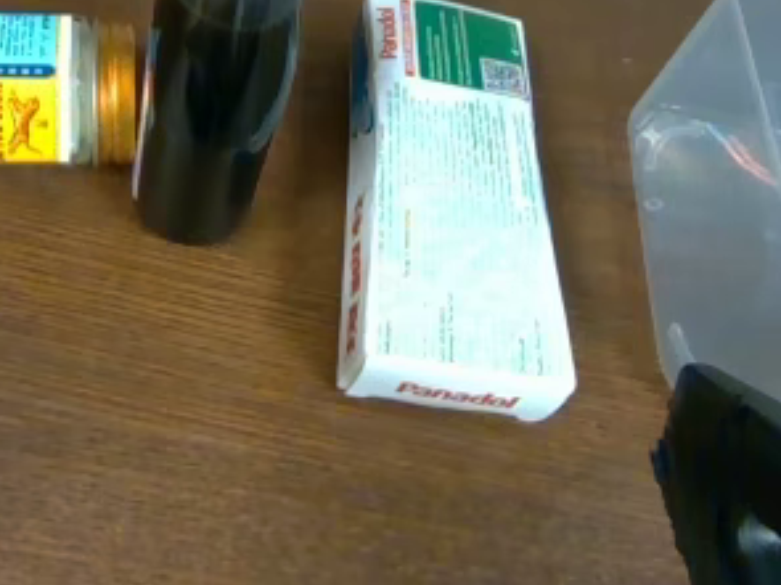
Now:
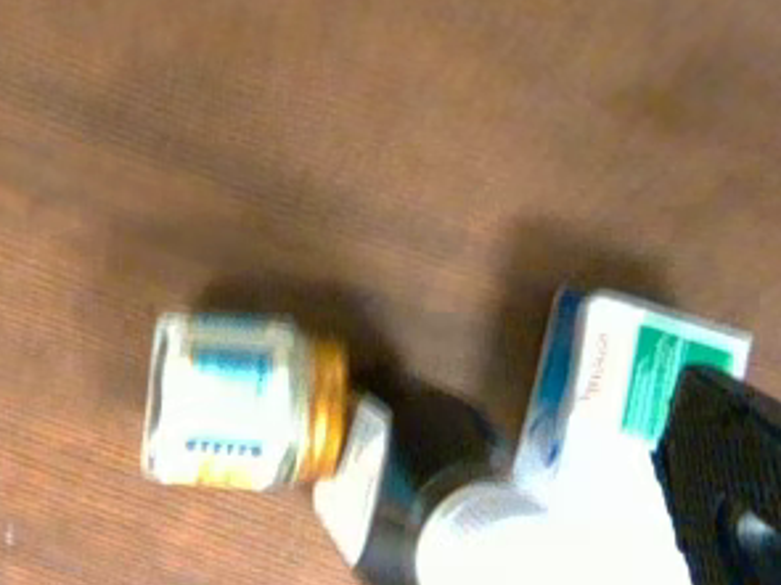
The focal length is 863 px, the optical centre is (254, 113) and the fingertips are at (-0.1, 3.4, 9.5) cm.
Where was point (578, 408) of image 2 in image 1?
[379, 65]
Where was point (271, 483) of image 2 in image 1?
[72, 160]
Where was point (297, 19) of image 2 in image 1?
out of view
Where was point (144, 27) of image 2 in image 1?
out of view
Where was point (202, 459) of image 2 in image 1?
out of view
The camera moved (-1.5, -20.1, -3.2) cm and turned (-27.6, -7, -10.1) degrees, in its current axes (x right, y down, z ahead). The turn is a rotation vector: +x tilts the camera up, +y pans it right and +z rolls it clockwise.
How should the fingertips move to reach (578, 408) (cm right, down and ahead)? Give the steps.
In image 1: (379, 65)
Lens distortion: small
Without the rotation = (379, 65) rotated by (27.6, 7, 10.1) degrees = (569, -368)
Parallax in y = -368 − 408 = -776 px
Pixels from centre = -368 − 113 = -481 px
Depth = (focal length × move down − pixels from centre × move ahead) / parallax = (863 × (-20.1) − (-481) × (-3.2)) / (-776) = (-17346.3 − 1539.2) / (-776) = -18885.5 / (-776) = 24.3 cm
Right of the camera ≈ 9.2 cm
Down from the camera ≈ 8.4 cm
Offset = (right, down, depth) − fingertips = (9.2, 8.4, 24.3) − (-0.1, 3.4, 9.5) = (9.3, 5.0, 14.8) cm
Between the fingers? no
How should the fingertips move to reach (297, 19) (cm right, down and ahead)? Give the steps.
In image 1: out of view, so can't triangulate
Depth by eye ≈ 27.7 cm
Right of the camera = (x − centre x) × depth / focal length = (297 − 254) × 27.7 / 863 = 1.4 cm
Down from the camera = (y − centre y) × depth / focal length = (19 − 113) × 27.7 / 863 = -3.0 cm
Offset = (right, down, depth) − fingertips = (1.4, -3.0, 27.7) − (-0.1, 3.4, 9.5) = (1.5, -6.4, 18.2) cm
Between the fingers? no
